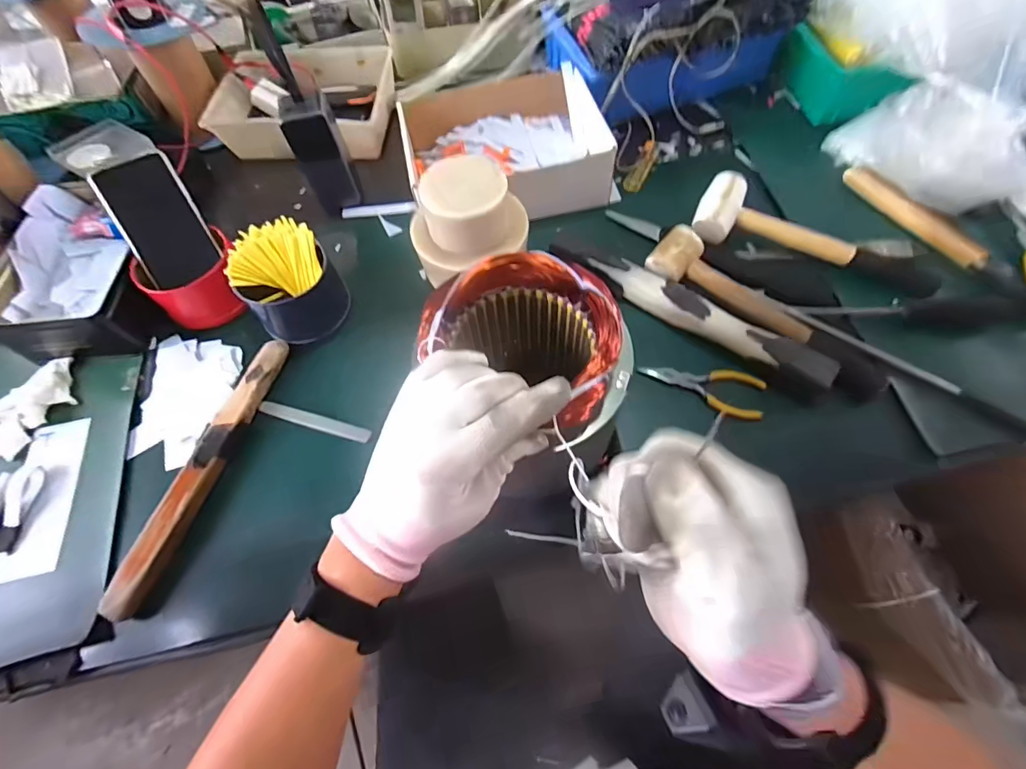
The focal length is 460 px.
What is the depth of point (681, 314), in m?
0.472
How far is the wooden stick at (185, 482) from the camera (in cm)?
44.3
